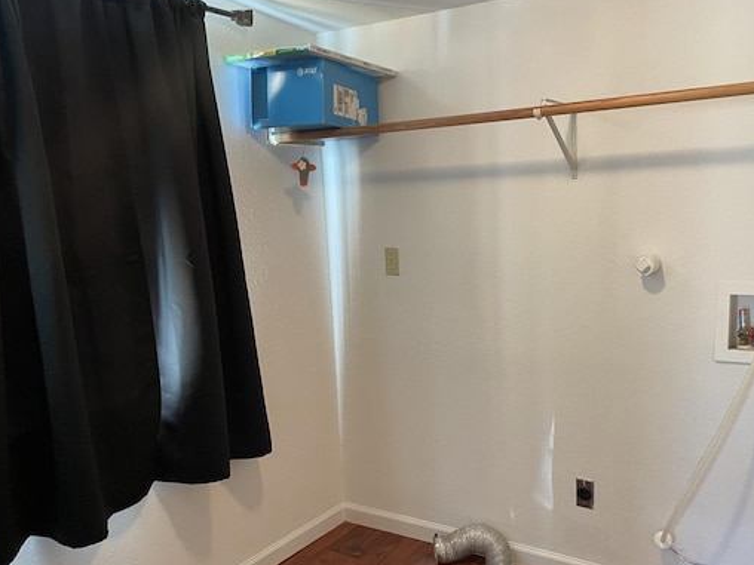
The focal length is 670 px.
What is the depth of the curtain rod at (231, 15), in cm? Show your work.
Endpoints: (205, 11), (254, 15)
Actual size ~ 16.0 cm
Apparent size = sqrt((254 - 205)**2 + (15 - 11)**2) = 49 px
Distance = focal length * actual size / apparent size = 670 * 16.0 / 49 = 218.8 cm
